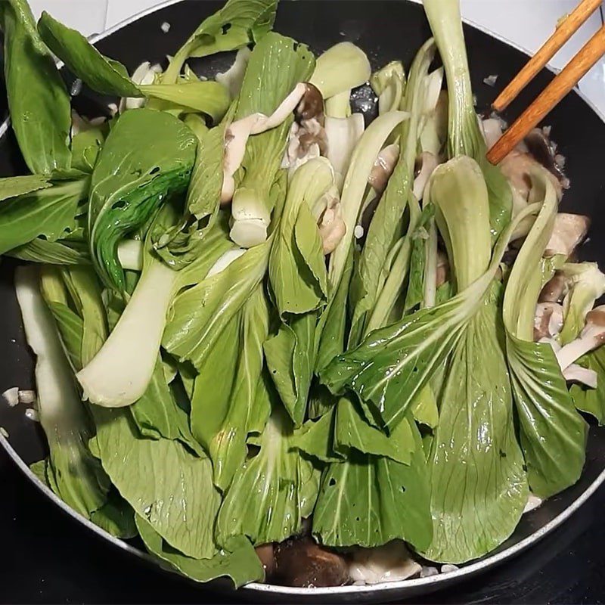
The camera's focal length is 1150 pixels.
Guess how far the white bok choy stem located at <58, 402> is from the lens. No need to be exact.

48 cm

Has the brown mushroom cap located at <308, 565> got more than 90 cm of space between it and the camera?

no

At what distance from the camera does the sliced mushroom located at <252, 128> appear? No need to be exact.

48 cm

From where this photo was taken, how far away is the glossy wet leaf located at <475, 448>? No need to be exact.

45 cm

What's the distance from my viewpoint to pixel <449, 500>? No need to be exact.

45 cm

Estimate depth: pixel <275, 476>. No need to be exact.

45 cm

